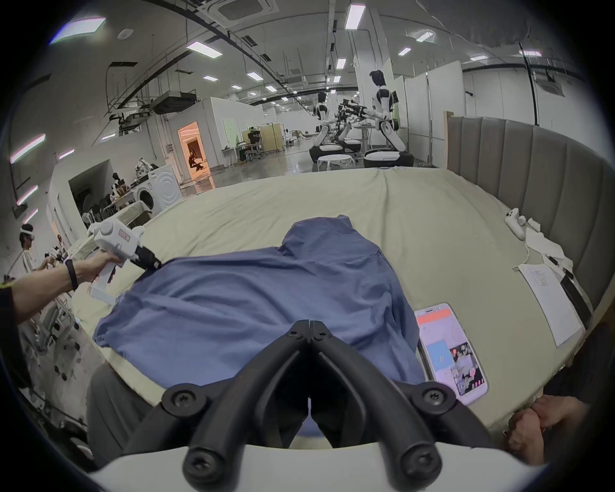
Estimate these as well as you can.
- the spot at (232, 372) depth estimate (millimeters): 181
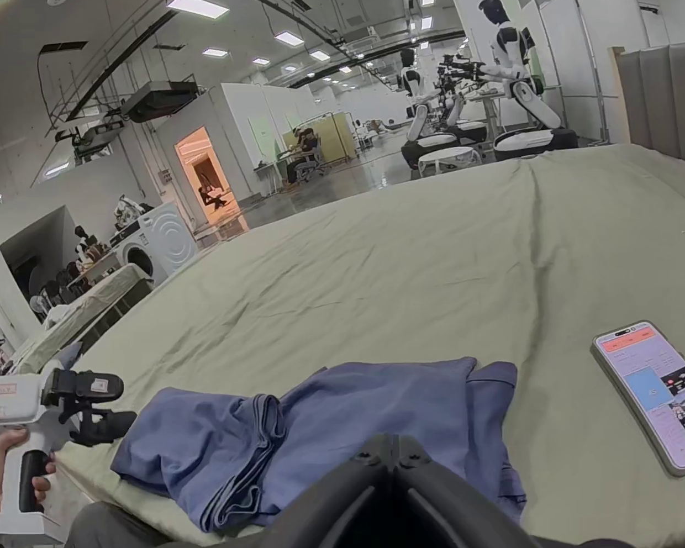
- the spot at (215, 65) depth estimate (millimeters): 7091
